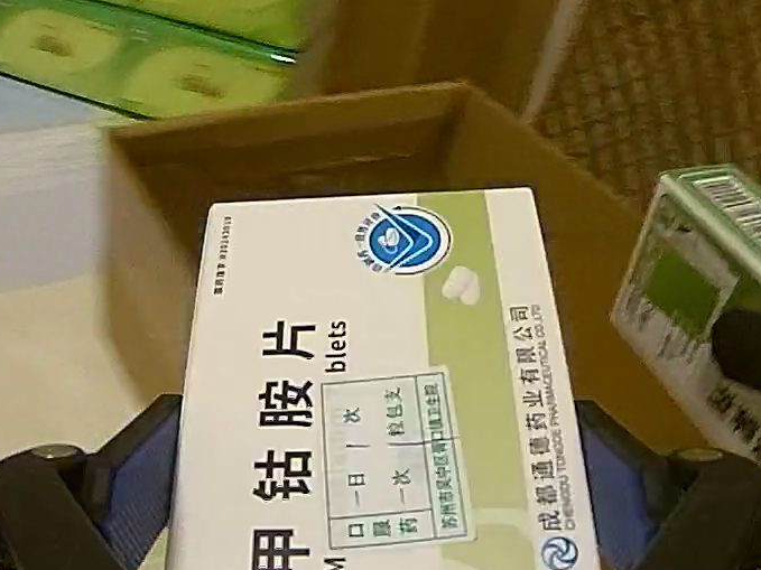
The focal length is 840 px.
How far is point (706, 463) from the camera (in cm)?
9.7
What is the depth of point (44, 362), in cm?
41.5
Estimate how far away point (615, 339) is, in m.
0.427
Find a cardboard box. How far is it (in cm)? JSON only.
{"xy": [380, 446], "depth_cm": 13.2}
